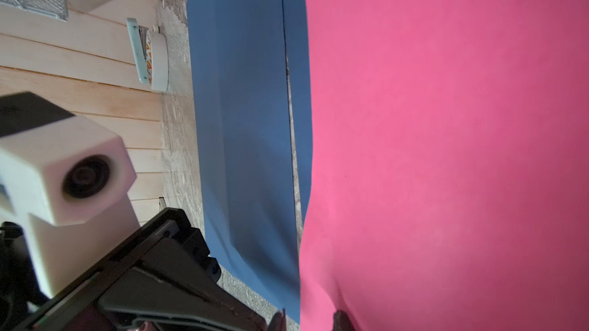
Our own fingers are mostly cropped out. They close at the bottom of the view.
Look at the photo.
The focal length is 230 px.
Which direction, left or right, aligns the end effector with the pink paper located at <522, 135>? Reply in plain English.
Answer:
Horizontally, the pink paper located at <522, 135> is offset from the gripper to the right.
